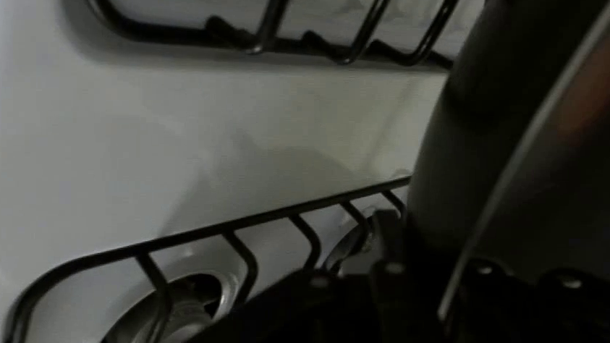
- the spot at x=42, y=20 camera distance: 16cm
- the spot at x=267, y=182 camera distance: 30cm
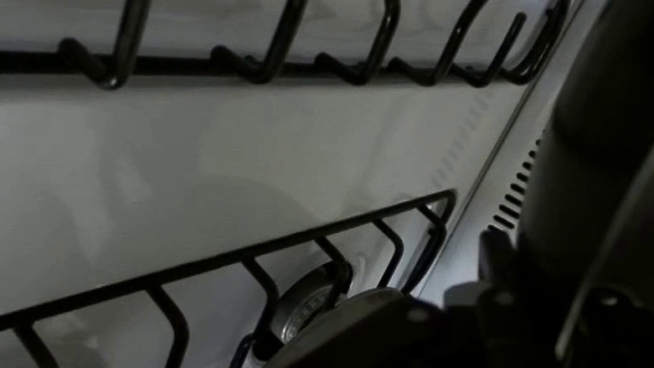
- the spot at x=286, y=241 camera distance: 36cm
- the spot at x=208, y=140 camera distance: 27cm
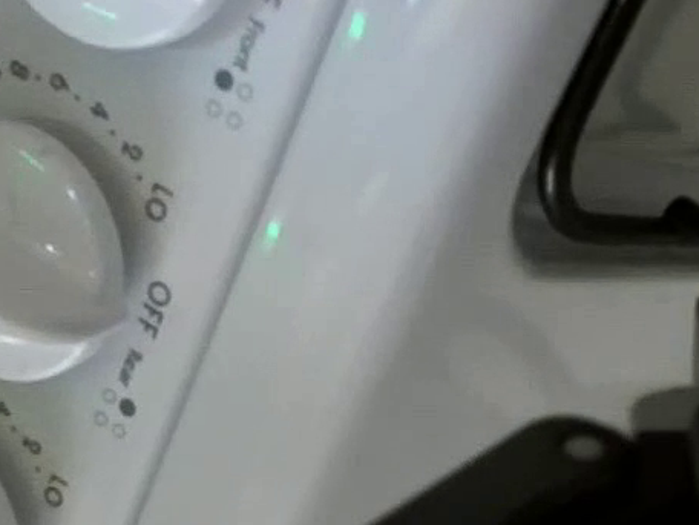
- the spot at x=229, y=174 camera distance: 21cm
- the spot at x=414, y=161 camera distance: 20cm
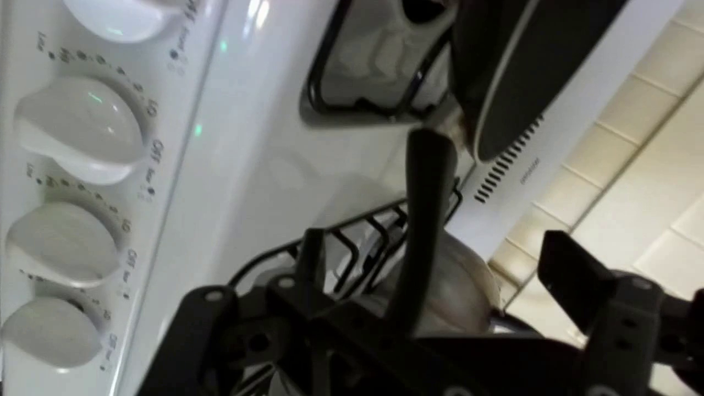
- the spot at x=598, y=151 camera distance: 66cm
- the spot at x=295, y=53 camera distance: 18cm
